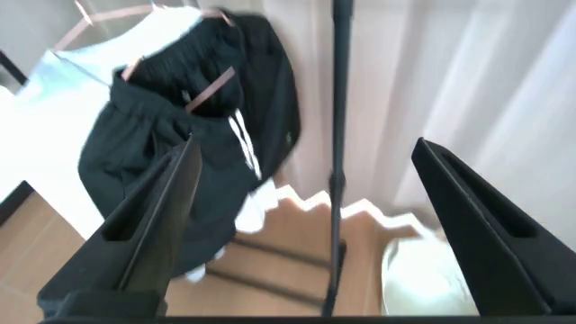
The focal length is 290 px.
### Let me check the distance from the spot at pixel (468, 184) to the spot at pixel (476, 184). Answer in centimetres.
0.3

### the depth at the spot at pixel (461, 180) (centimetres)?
12.2

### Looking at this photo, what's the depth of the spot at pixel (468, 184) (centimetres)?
12.0

